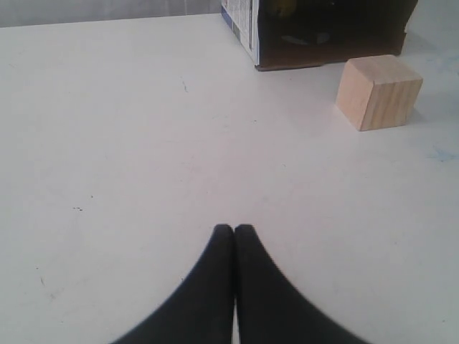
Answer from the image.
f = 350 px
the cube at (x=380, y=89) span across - 0.10 m
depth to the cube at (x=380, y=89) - 0.43 m
